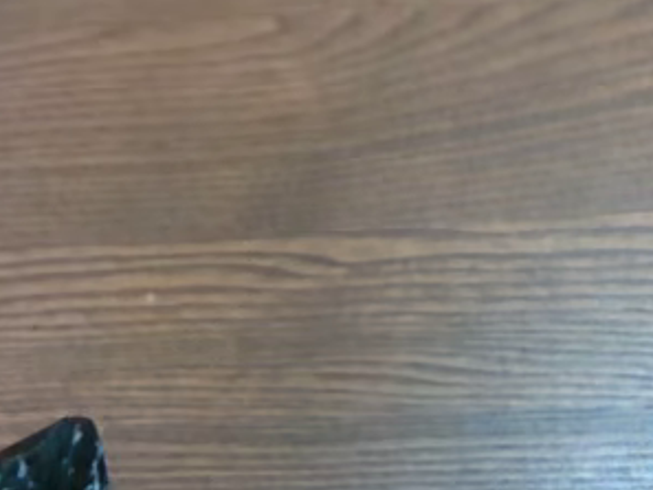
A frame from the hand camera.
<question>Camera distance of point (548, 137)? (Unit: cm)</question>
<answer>28.3 cm</answer>
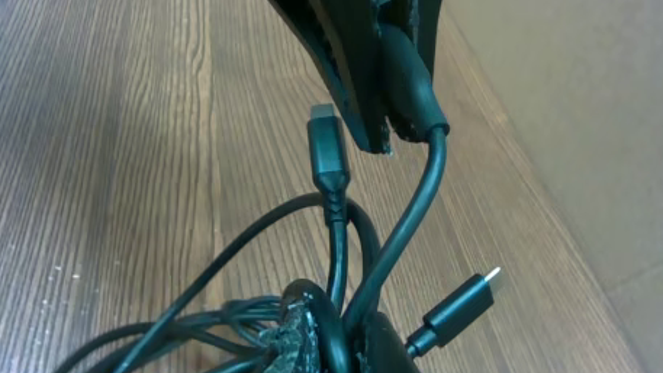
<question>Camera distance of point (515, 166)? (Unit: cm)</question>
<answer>53.6 cm</answer>
